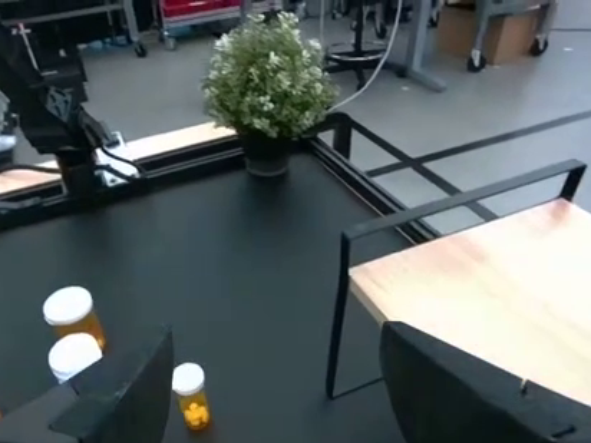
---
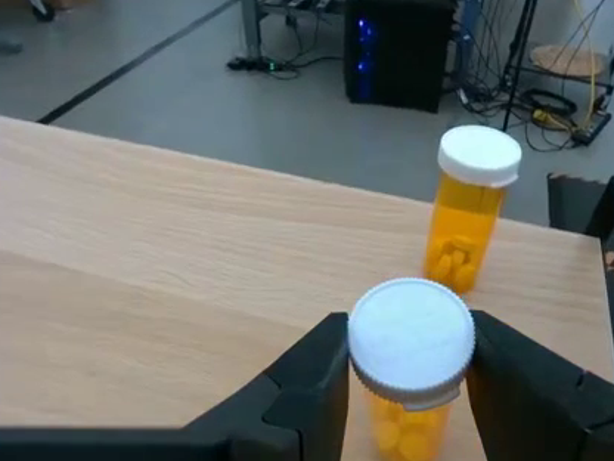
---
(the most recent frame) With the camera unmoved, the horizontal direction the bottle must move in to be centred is left.
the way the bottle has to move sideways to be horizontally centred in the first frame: right.
